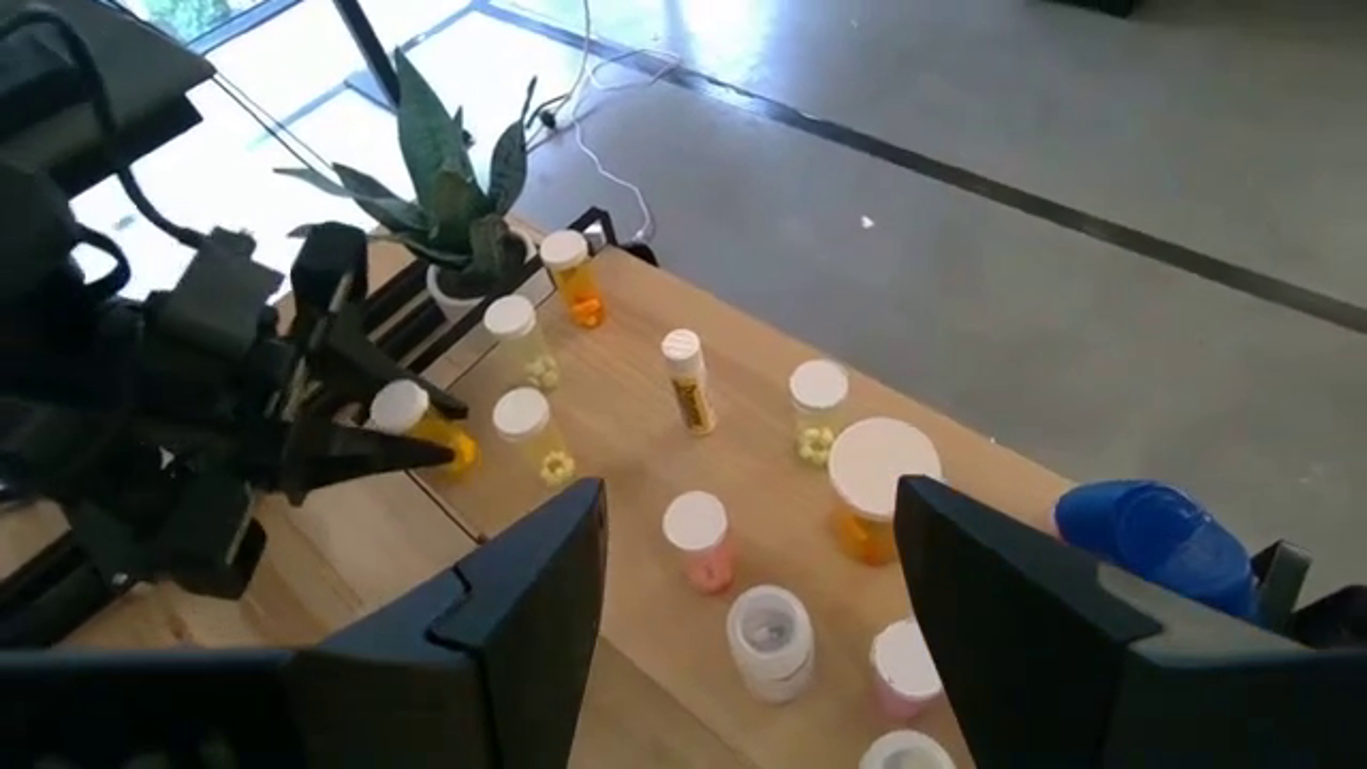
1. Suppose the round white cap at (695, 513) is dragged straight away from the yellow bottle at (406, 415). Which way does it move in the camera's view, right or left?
right
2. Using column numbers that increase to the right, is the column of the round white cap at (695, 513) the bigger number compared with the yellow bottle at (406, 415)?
yes
